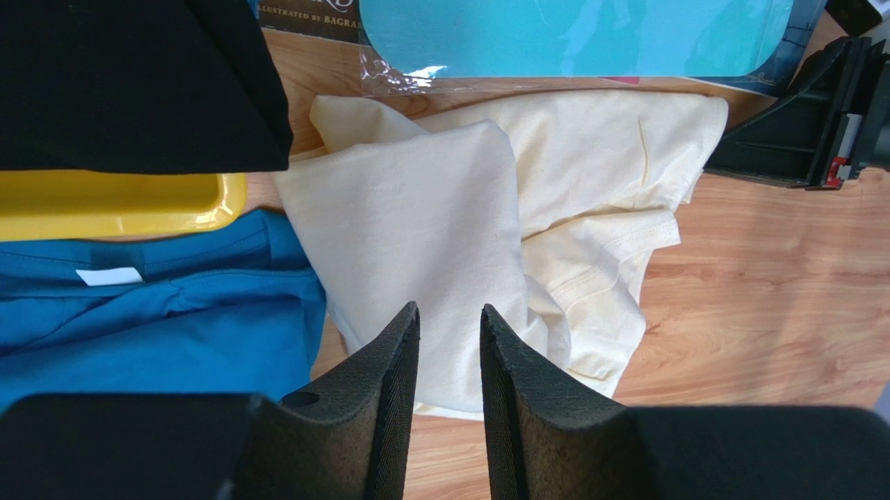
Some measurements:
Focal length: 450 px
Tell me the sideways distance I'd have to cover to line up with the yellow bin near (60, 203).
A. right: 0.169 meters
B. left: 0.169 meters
B
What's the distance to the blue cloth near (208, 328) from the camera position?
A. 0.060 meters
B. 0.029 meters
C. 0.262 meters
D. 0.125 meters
C
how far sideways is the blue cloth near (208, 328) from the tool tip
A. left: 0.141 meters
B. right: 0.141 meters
A
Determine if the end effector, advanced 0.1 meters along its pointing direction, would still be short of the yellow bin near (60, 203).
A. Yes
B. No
B
